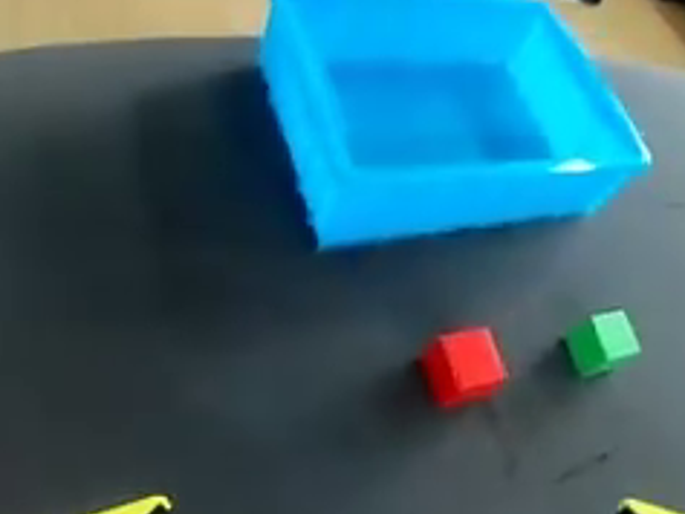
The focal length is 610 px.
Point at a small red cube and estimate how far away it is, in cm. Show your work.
Location: (463, 368)
Edges: (429, 377), (498, 354)
Apparent span = √((498 − 429)² + (377 − 354)²) = 73 px
True span ≈ 3.8 cm
Depth = focal length × true span / apparent span = 610 × 3.8 / 73 = 31.8 cm
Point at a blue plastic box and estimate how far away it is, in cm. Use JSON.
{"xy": [437, 108], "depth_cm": 43.0}
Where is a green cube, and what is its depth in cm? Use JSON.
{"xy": [605, 339], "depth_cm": 34.5}
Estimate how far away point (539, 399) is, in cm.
34.3
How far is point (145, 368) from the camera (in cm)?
27.9
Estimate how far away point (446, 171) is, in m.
0.307
